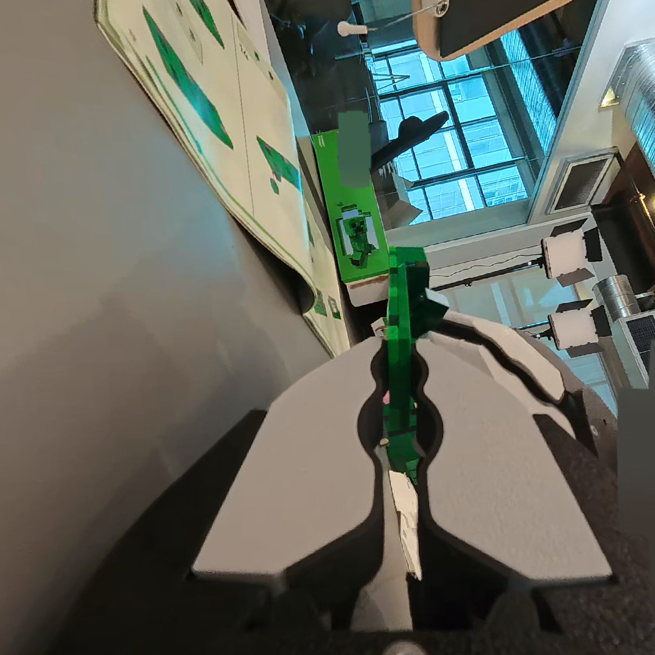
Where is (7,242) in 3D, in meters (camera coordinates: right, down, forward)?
(-0.054, -0.014, 0.089)

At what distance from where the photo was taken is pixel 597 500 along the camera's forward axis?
0.065 m

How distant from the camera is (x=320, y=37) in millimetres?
3556

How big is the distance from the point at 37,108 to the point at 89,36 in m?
0.045

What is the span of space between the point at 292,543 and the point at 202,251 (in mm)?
128

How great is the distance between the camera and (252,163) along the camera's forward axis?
0.257 m

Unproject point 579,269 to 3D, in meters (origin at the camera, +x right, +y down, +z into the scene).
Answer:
(1.345, -0.297, 2.098)

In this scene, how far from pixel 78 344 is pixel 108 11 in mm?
108

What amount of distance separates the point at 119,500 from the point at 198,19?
244 millimetres

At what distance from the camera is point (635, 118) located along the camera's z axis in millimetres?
2884

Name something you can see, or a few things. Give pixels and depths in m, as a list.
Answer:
- assembly (405, 320): 0.128 m

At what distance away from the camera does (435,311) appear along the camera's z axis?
0.540 feet

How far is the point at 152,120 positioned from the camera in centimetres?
16.1

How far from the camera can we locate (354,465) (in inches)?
3.13

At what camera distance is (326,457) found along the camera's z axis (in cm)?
8.3
